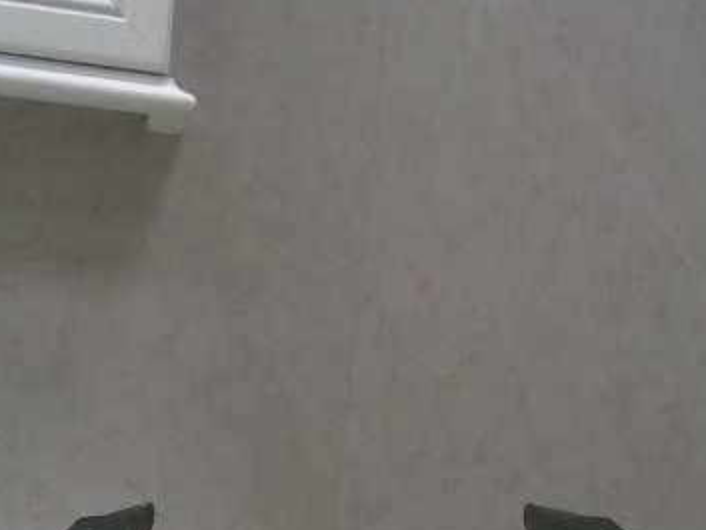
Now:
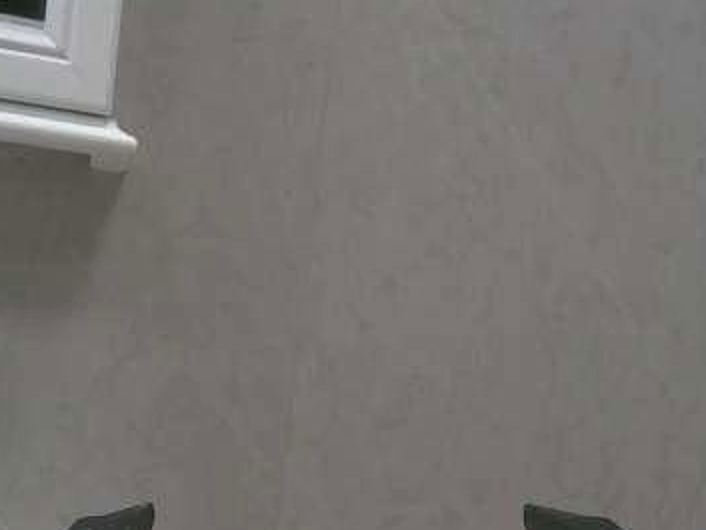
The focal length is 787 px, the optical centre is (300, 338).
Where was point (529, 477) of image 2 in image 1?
[593, 438]
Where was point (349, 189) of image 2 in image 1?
[407, 144]
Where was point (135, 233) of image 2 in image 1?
[192, 194]
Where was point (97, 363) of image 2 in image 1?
[157, 326]
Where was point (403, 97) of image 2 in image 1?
[461, 48]
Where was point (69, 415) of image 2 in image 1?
[131, 378]
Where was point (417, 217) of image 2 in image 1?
[477, 172]
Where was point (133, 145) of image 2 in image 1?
[190, 102]
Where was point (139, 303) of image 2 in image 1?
[197, 265]
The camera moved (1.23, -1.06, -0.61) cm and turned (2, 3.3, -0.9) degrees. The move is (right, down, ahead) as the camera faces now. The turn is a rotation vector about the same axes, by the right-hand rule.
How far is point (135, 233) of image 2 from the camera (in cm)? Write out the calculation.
In image 1: (192, 194)
Lens distortion: small
Corrected for the turn = (192, 194) rotated by (-2, -3.3, 0.9) degrees = (148, 219)
Shift in y = 219 − 233 = -14 px
Pixels from centre = 219 − 338 = -119 px
Depth = (focal length × move down − pixels from centre × move ahead) ÷ shift = (787 × (-1.06) − (-119) × (-0.61)) ÷ (-14) = (-834.22 − 72.59) ÷ (-14) = -906.81 ÷ (-14) = 64.8 cm
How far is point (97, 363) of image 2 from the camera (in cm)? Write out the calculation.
In image 1: (157, 326)
Lens distortion: small
Corrected for the turn = (157, 326) rotated by (-2, -3.3, 0.9) degrees = (110, 351)
Shift in x = 110 − 97 = 13 px
Pixels from centre = 110 − 300 = -190 px
Depth = (focal length × move right − pixels from centre × move ahead) ÷ shift = (787 × 1.23 − (-190) × (-0.61)) ÷ 13 = (968.01 − 115.9) ÷ 13 = 852.11 ÷ 13 = 65.5 cm
